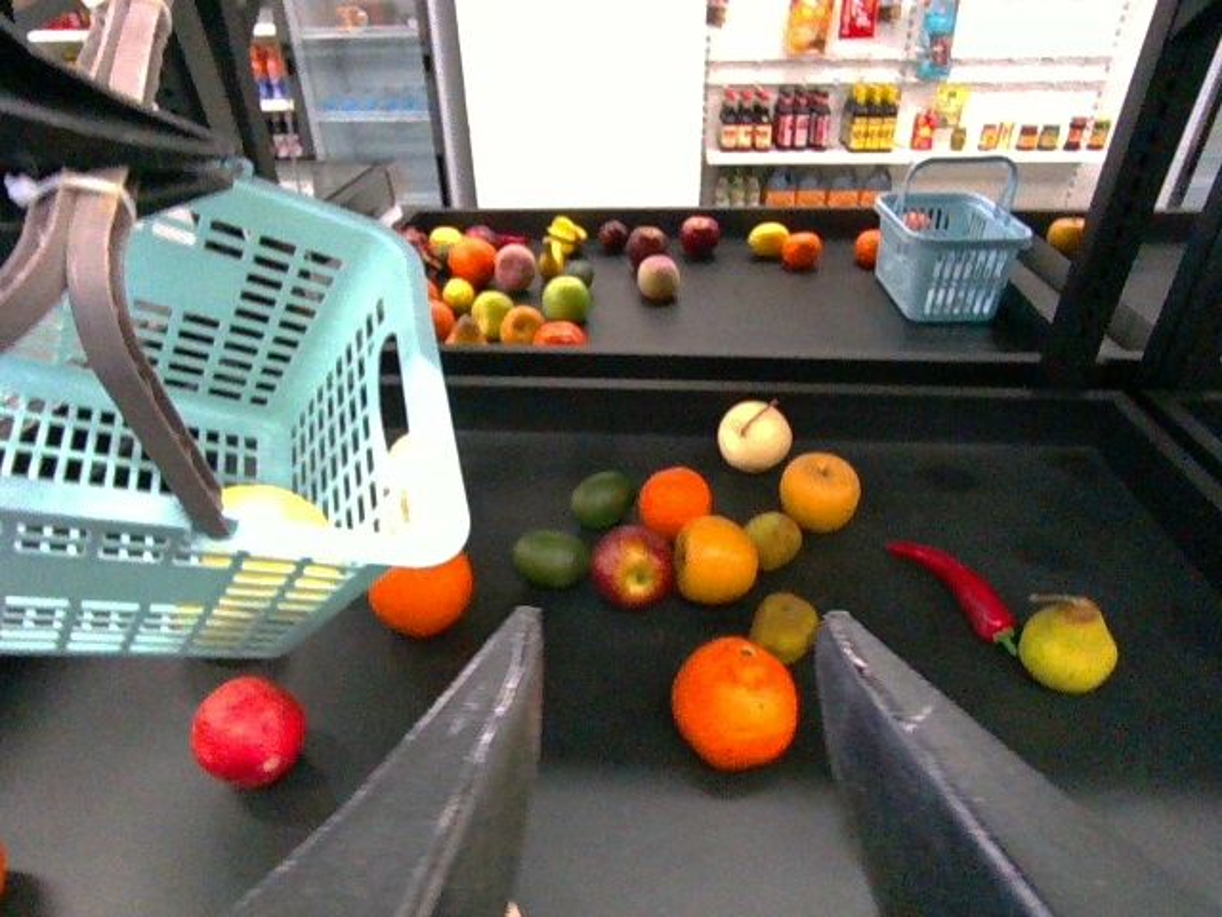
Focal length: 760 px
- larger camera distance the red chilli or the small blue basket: the small blue basket
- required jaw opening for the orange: 101 mm
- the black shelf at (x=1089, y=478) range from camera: 938 mm
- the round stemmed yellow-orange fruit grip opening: 87 mm
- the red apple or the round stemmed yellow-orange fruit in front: the red apple
